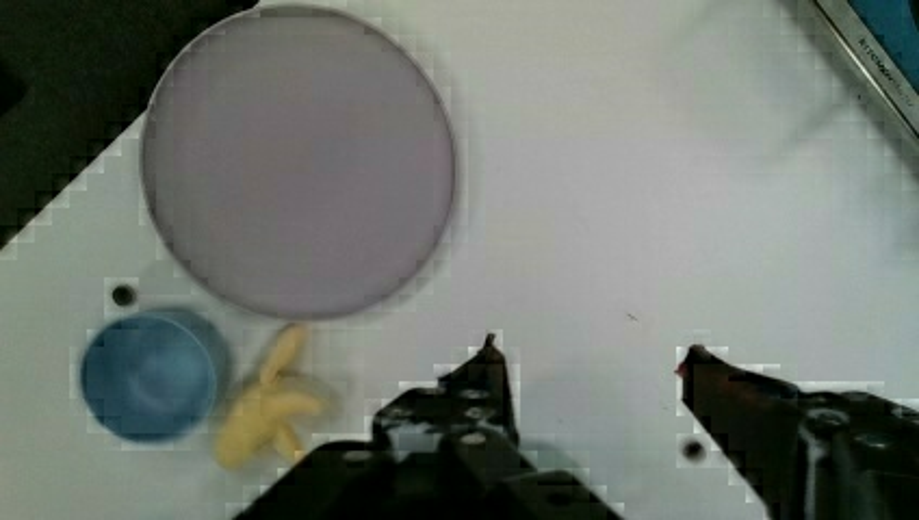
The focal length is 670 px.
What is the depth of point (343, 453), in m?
0.104
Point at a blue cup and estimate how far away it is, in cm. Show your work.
Location: (152, 375)
Opposite edges: (128, 316), (186, 433)
Size in pixels = sqrt((186 - 128)^2 + (433 - 316)^2) = 131 px
Physical size: about 10.1 cm
Distance = focal length * physical size / size in pixels = 670 * 10.1 / 131 = 51.7 cm
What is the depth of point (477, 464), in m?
0.101
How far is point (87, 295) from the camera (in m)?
0.535
